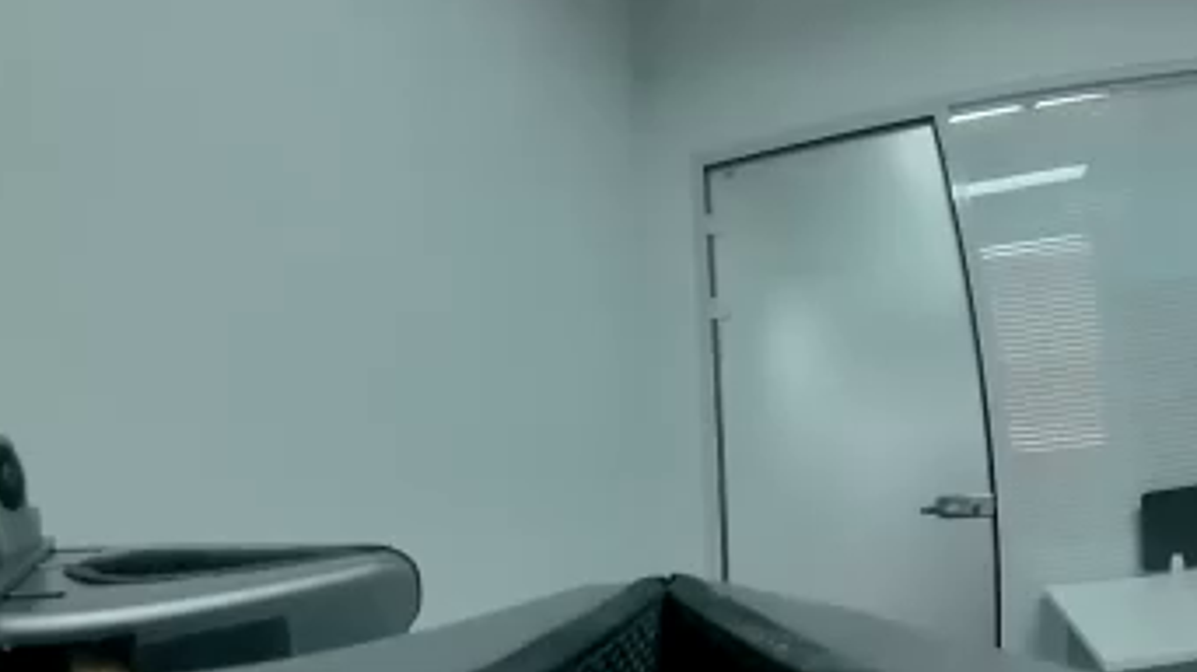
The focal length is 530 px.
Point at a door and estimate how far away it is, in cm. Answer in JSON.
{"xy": [841, 411], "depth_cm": 164.0}
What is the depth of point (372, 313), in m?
0.97
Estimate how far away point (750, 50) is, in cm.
205.8
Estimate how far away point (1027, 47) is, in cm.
156.9
